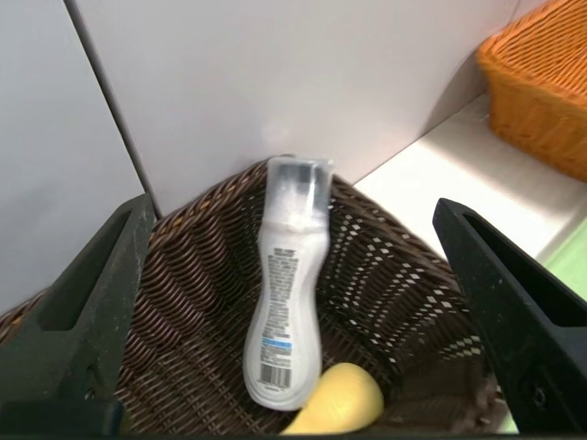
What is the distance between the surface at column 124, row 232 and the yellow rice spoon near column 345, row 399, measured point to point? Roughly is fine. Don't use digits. twenty-two centimetres
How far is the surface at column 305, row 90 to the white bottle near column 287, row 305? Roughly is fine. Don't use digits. fifteen centimetres
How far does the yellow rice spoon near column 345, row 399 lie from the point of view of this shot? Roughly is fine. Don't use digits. twenty-seven centimetres
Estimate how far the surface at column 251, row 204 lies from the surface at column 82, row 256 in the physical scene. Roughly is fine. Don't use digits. nineteen centimetres
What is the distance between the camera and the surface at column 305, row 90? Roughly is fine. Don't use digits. twenty-eight centimetres
